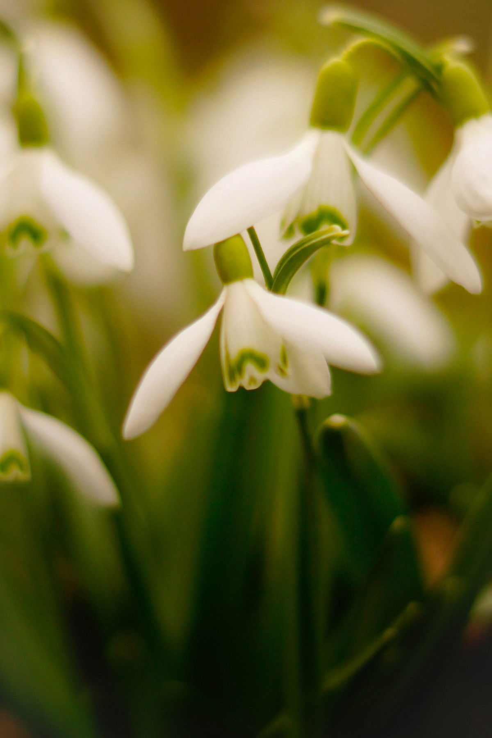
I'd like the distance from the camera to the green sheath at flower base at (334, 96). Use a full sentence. The distance from the camera to the green sheath at flower base at (334, 96) is 11.0 centimeters.
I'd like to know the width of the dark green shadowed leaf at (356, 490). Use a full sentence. The width of the dark green shadowed leaf at (356, 490) is 0.9 centimeters.
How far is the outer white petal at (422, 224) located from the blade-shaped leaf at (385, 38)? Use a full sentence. The segment joining the outer white petal at (422, 224) and the blade-shaped leaf at (385, 38) has a length of 2.7 centimeters.
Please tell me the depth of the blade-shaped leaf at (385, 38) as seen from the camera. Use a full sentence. Seen from the camera, the blade-shaped leaf at (385, 38) lies at a depth of 11.4 centimeters.
